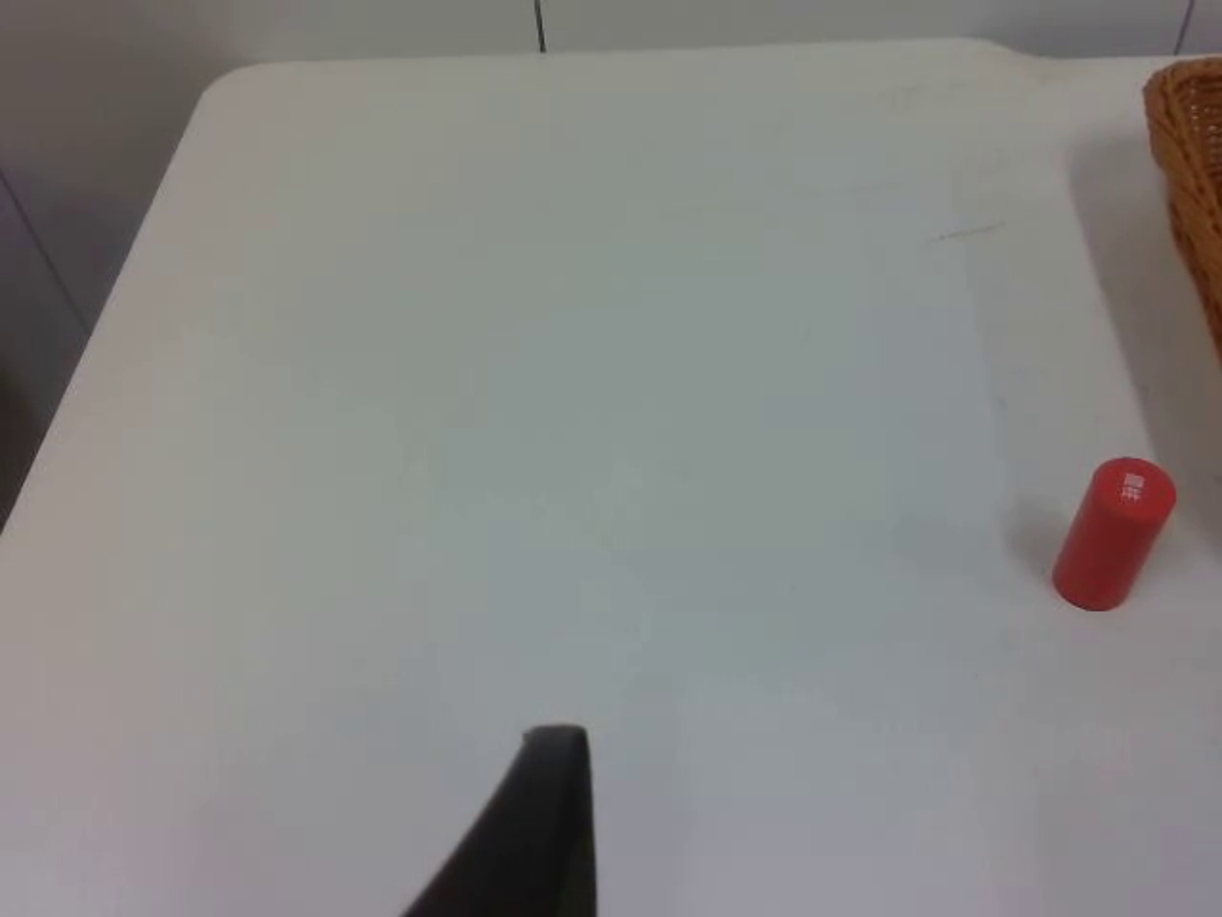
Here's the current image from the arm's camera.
From the camera, how far is the basket near (1186,90)? I need it in cm. No need to be exact.
About 60 cm.
Could you tell me how long the red cylinder near (1127,507) is in the real world? I need it in cm. No need to be exact.
I'd guess 6 cm.
Roughly how far is the basket near (1186,90) from the red cylinder near (1127,507) in the actual scene? I need it in cm. No need to be exact.
29 cm
Give me the range from the camera to the red cylinder near (1127,507). I need it in cm. No need to be exact.
I'd say 42 cm.
